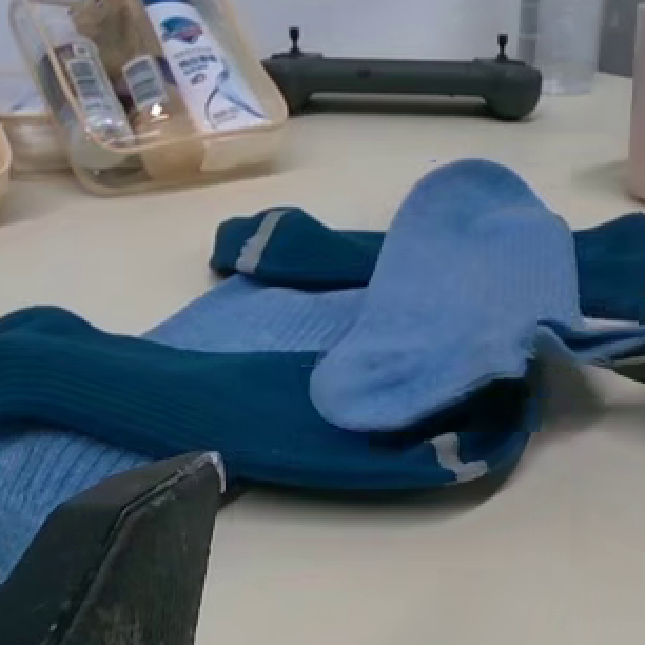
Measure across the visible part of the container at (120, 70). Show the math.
Physical size ≈ 12.2 cm
Edges: (47, 103), (236, 19)
Size in pixels = √((236 - 47)² + (103 - 19)²) = 207 px
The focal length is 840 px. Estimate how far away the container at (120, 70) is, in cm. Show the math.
Depth = focal length · physical size / size in pixels = 840 · 12.2 / 207 = 49.5 cm
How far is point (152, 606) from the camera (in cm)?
7.8
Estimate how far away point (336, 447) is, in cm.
21.9
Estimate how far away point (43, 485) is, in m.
0.200
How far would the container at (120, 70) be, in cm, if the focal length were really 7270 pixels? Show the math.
Depth = focal length · physical size / size in pixels = 7270 · 12.2 / 207 = 428.5 cm
